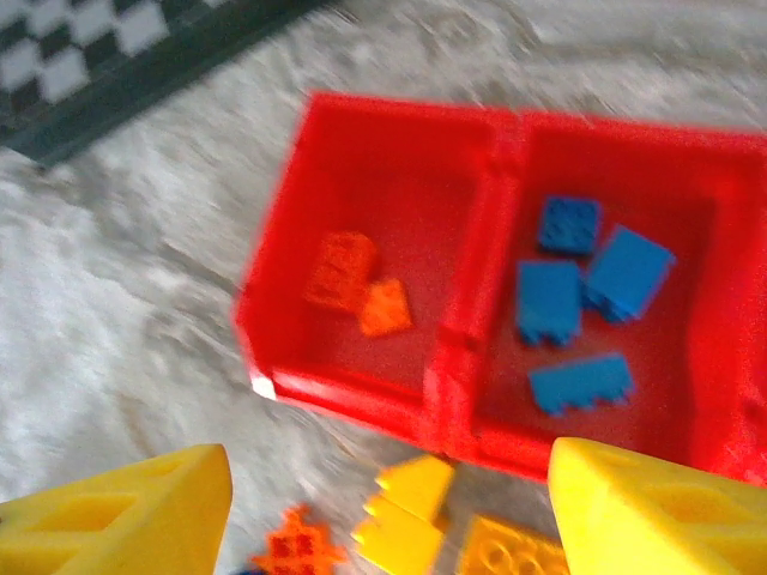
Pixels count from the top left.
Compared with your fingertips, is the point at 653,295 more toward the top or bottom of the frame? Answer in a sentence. The point at 653,295 is nearer the top of the frame than the fingertips.
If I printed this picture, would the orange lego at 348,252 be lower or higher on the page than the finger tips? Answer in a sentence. The orange lego at 348,252 is higher in the picture.
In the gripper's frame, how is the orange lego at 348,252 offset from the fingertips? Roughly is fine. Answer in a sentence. In the end effector's own frame, reaching the orange lego at 348,252 takes a move of 2 cm left, 4 cm down and 21 cm forward.
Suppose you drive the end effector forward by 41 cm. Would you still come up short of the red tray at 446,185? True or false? false
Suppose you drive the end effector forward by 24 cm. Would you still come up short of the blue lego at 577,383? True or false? false
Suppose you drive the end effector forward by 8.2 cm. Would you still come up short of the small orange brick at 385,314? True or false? true
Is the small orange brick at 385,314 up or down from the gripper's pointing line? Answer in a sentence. To aim directly at the small orange brick at 385,314, the end effector must shift, in its own frame, down.
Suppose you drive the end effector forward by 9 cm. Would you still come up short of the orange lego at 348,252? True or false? true
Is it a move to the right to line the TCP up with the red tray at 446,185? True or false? true
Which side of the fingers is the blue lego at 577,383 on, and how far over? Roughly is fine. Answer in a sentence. The lateral move that lines the hand up with the blue lego at 577,383 is 10 cm right.
